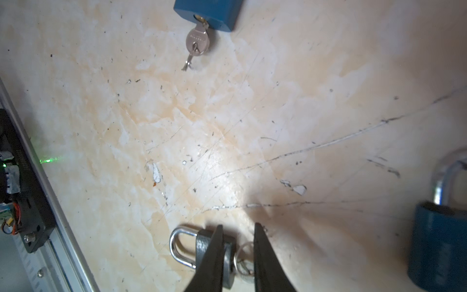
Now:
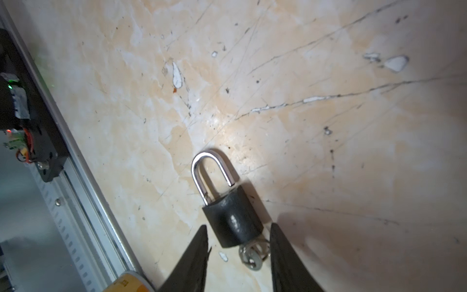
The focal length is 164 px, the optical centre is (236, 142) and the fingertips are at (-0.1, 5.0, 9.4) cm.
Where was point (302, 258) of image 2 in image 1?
out of view
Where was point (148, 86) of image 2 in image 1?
[132, 177]
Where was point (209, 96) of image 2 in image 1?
[181, 192]
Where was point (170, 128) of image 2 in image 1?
[151, 213]
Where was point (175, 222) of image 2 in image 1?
out of view
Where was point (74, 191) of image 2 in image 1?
[58, 260]
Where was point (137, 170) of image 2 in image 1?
[121, 245]
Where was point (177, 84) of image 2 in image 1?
[156, 179]
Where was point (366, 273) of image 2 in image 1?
out of view
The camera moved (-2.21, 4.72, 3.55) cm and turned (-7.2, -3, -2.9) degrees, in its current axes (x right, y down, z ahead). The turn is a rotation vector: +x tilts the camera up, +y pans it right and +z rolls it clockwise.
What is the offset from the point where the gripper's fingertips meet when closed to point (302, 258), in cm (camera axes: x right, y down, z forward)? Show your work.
Same point in image 1: out of view, so can't triangulate
Depth ≈ 9.5 cm
Right of the camera ≈ 3.8 cm
Down from the camera ≈ 6.3 cm
Offset = (right, down, depth) - fingertips = (3.8, 6.3, 9.5) - (-0.1, 5.0, 9.4) = (3.9, 1.3, 0.1) cm
If I closed now, would that point be between the fingertips? maybe
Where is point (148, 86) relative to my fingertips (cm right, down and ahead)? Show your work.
Same point in image 1: (132, 177)
Lens distortion: small, but non-square pixels can throw off triangulation
Depth ≈ 12.8 cm
Right of the camera ≈ -7.0 cm
Down from the camera ≈ -4.1 cm
Offset = (right, down, depth) - fingertips = (-7.0, -4.1, 12.8) - (-0.1, 5.0, 9.4) = (-6.9, -9.1, 3.4) cm
If I closed now, would that point be between the fingertips? no
